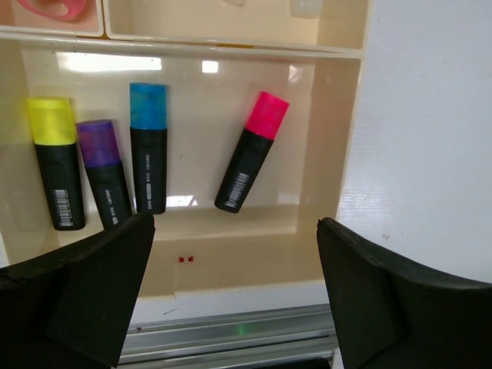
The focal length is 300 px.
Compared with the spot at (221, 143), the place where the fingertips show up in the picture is lower.
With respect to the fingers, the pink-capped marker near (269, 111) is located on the right.
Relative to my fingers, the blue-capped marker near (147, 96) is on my left.
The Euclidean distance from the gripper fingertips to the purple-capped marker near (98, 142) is 135 millimeters.
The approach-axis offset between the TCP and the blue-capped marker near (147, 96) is 105 millimeters.
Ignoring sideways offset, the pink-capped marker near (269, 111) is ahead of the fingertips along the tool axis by 114 millimeters.
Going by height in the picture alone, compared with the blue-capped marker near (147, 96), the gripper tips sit lower.
